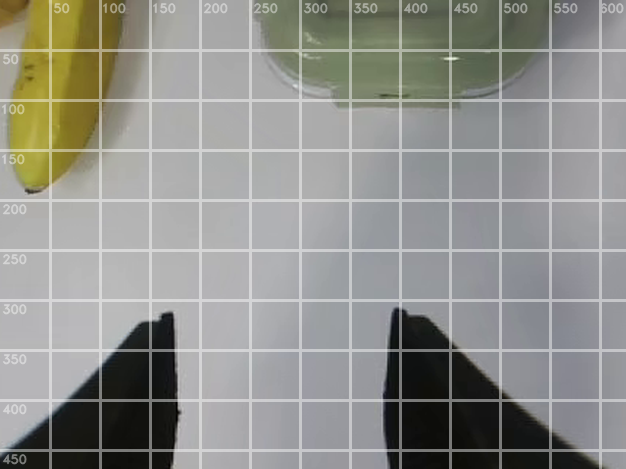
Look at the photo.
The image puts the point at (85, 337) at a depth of 33.7 centimeters.
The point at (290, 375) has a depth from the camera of 31.6 centimeters.
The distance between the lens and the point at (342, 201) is 31.1 centimeters.
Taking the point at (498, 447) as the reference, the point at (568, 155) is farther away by 21.1 centimeters.
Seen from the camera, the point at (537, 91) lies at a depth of 29.4 centimeters.
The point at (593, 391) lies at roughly 29.0 centimeters from the camera.
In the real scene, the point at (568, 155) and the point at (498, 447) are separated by 23.3 centimeters, point to point.
